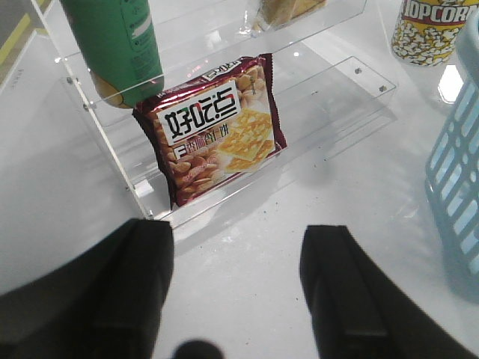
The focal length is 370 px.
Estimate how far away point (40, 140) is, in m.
0.46
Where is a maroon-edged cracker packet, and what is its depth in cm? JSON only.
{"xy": [212, 129], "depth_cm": 35.0}
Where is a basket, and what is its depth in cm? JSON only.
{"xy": [453, 162], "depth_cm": 34.9}
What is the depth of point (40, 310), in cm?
6.7
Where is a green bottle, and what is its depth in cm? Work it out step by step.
Pixel: (114, 33)
Endpoints: (83, 56), (156, 41)
Size in the image = √((156 − 83)² + (56 − 41)²) = 75 px
Real size ≈ 6.2 cm
Distance from the camera = focal length × real size ÷ size in the image = 370 × 6.2 ÷ 75 = 30.6 cm
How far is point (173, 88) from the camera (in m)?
0.34
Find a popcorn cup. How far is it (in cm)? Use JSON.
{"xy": [429, 24], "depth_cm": 48.7}
